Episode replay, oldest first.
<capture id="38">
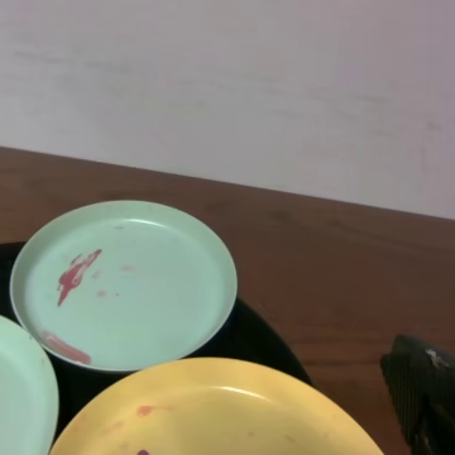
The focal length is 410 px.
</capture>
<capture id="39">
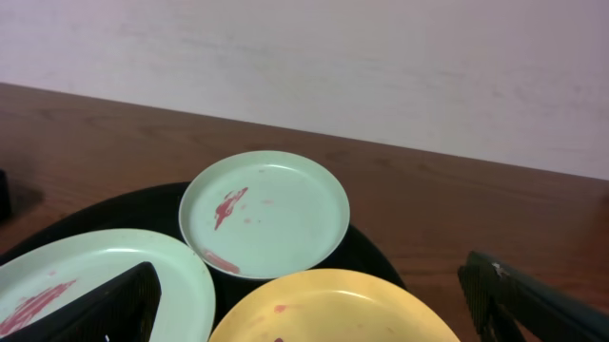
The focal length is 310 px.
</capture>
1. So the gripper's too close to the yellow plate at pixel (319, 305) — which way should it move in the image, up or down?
up
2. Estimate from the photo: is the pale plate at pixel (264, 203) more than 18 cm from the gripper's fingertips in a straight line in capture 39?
yep
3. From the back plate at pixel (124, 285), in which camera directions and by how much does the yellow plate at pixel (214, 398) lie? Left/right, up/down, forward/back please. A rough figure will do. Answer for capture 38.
right: 7 cm, down: 6 cm, back: 9 cm
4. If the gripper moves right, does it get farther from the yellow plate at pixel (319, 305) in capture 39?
nope
